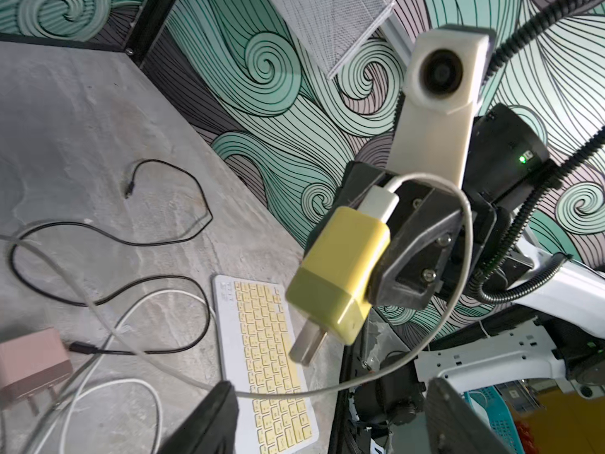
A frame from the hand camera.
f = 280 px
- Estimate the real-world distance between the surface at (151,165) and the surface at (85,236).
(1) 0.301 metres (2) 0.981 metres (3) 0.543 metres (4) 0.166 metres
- 4
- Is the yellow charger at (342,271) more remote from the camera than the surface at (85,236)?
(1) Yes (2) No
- 2
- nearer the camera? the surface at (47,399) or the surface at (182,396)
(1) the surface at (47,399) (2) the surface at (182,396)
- 1
